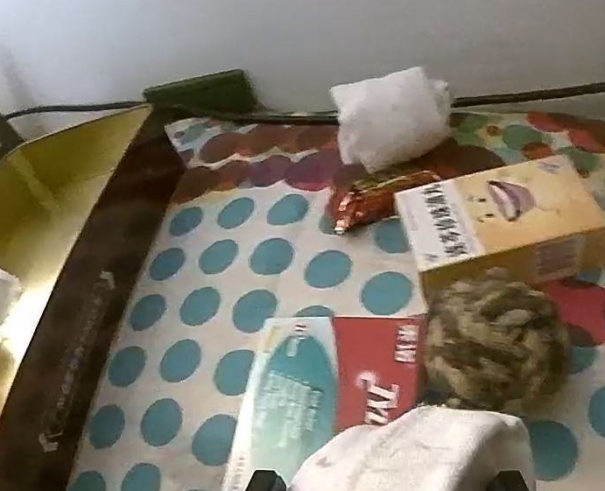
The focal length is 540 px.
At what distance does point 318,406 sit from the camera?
0.191 meters

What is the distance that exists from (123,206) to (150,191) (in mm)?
31

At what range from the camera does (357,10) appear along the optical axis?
0.313 metres

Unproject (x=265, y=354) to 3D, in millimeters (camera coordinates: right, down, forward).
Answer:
(-15, 44, 216)

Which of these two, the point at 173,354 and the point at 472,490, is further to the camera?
the point at 173,354

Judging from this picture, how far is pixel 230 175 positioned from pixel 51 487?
0.694 ft

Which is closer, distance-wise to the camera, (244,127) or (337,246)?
(337,246)

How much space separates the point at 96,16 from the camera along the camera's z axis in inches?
15.06

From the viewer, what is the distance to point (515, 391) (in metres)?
0.158

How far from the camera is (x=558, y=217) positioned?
0.205 metres

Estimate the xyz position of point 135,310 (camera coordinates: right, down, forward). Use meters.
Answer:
(-0.094, 0.033, 0.290)

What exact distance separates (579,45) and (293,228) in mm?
194

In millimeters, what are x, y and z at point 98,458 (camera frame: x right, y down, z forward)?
(-102, 97, 232)

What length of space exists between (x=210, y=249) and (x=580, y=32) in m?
0.243

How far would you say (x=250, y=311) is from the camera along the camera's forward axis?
0.856 ft

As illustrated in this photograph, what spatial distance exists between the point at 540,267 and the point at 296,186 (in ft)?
0.496

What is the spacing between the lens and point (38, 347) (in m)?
0.223

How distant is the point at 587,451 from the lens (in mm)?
164

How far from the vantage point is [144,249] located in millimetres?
314

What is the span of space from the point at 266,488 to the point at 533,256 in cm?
15.4

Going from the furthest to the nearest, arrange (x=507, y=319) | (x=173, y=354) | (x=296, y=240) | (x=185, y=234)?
(x=185, y=234) > (x=296, y=240) > (x=173, y=354) > (x=507, y=319)

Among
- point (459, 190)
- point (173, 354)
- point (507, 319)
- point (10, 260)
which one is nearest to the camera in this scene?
point (507, 319)

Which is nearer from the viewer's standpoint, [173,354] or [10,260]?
[173,354]
